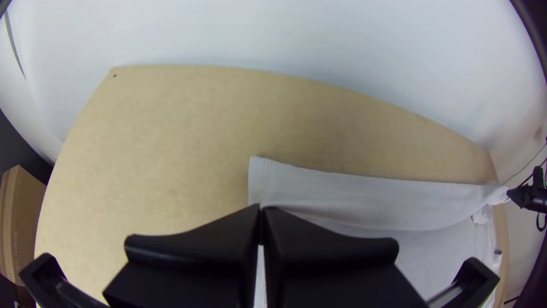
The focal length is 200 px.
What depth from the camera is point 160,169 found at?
175 mm

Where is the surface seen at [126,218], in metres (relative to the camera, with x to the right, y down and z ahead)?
(-0.125, 0.058, 0.144)

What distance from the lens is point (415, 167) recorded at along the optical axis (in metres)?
0.231

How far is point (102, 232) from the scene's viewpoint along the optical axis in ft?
0.430

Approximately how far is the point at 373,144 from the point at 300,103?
114mm

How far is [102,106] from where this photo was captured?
0.203 metres

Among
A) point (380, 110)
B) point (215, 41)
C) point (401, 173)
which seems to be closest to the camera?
point (401, 173)

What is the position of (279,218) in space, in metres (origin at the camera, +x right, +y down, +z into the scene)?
(0.007, 0.024, 0.074)

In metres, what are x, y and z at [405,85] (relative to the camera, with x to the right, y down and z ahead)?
(0.282, -0.138, 0.291)

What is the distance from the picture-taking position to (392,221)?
184 mm

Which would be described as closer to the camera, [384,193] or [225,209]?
[225,209]

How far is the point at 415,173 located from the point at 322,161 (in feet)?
0.538

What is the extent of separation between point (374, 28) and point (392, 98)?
0.168 meters

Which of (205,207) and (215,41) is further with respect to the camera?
(215,41)

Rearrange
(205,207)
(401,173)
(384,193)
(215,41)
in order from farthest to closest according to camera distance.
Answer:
1. (215,41)
2. (401,173)
3. (384,193)
4. (205,207)

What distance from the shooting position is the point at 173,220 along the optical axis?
0.154 metres

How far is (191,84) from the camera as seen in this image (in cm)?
24.0

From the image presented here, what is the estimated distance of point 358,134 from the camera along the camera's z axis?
239 mm

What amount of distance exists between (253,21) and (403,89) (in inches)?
12.06

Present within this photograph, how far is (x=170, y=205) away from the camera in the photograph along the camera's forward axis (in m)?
0.160

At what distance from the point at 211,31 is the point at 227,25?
2.5cm

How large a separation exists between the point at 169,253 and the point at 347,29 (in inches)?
12.16
